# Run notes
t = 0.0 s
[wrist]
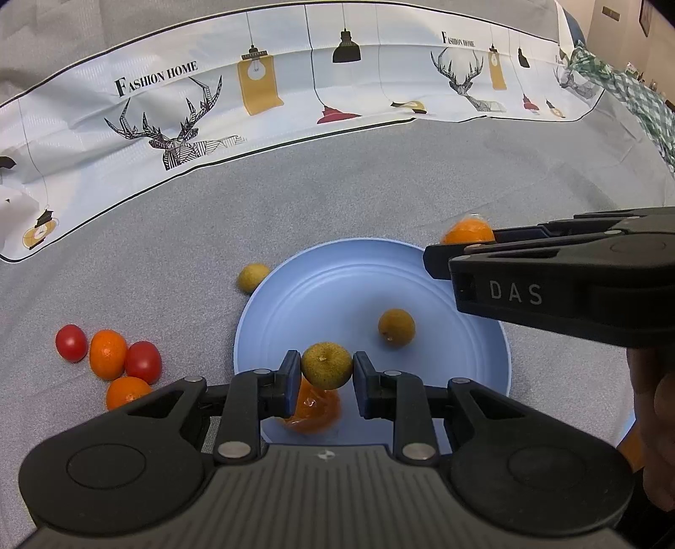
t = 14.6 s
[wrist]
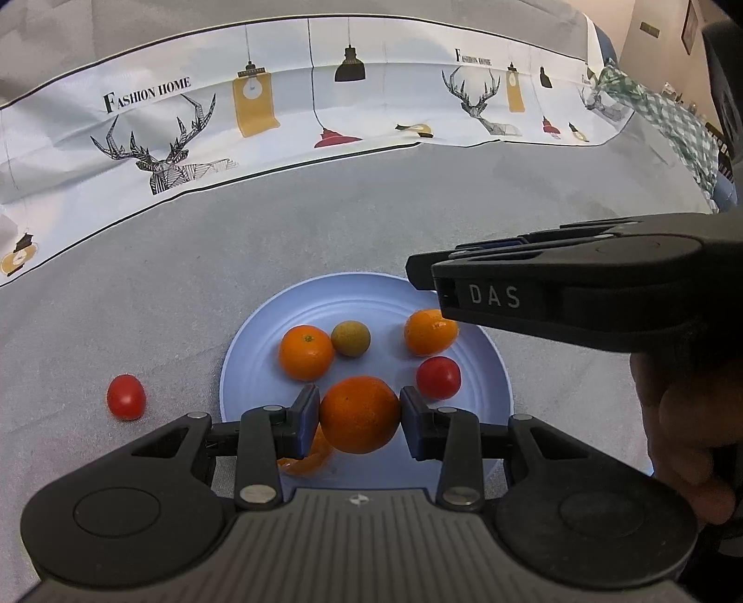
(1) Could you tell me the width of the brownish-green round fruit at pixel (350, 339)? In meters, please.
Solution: 0.029m
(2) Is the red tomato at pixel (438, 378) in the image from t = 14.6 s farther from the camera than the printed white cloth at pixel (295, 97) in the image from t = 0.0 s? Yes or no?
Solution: No
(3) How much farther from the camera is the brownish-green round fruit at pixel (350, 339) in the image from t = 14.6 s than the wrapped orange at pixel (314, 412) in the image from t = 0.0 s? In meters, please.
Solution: 0.067m
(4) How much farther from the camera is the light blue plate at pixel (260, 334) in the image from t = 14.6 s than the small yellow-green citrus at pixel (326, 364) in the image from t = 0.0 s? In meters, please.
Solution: 0.112m
